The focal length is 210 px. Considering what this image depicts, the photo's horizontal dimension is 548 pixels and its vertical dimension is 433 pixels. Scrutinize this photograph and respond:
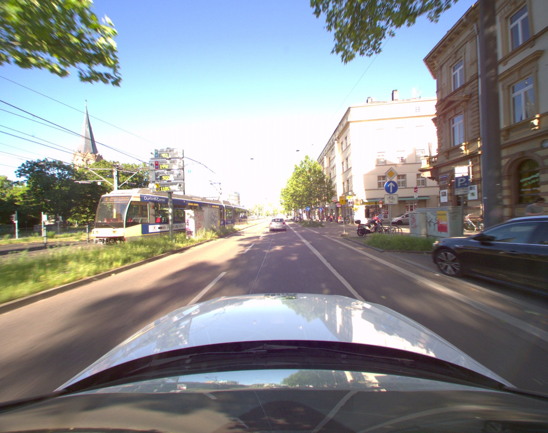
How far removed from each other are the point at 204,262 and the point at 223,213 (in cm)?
1687

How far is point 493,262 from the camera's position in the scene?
3932 mm

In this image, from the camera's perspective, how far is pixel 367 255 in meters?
7.70

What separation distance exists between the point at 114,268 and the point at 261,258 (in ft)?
14.1

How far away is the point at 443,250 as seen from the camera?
511cm

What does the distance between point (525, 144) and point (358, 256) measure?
11.0 meters

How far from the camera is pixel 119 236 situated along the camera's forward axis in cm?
1057

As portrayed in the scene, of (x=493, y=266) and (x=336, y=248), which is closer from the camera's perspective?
(x=493, y=266)

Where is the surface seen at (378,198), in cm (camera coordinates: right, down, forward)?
(1440, -236, 2931)

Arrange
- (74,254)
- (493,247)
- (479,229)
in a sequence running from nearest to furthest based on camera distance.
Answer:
(493,247), (479,229), (74,254)

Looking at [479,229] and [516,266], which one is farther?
[479,229]

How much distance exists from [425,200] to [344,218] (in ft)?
37.8

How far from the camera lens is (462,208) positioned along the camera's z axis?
7557mm

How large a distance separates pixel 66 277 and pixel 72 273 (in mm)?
254

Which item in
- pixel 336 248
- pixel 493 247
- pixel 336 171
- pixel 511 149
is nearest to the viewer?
pixel 493 247

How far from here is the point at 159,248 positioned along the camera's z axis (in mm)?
7902

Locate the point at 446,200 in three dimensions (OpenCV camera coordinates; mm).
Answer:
(12475, -1068, 15156)

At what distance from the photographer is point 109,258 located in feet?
20.8

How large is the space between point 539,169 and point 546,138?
4.40 ft

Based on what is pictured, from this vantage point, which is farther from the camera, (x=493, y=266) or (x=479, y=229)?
(x=479, y=229)

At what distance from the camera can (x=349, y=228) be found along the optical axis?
22.6 meters

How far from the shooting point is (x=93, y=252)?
6672mm

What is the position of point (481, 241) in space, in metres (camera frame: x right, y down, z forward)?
(4.15, 0.52, 4.18)
